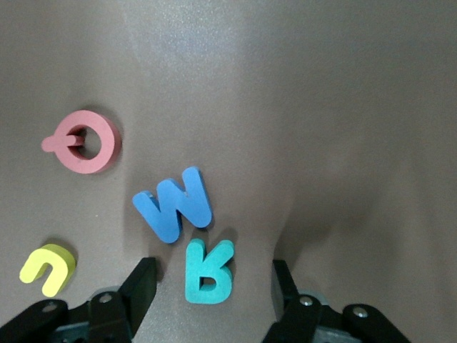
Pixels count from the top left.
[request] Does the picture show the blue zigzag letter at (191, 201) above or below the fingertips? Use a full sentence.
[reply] In the picture, the blue zigzag letter at (191, 201) is above the fingertips.
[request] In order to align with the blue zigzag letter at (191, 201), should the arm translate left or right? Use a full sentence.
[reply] Horizontally, the blue zigzag letter at (191, 201) is offset from the gripper to the left.
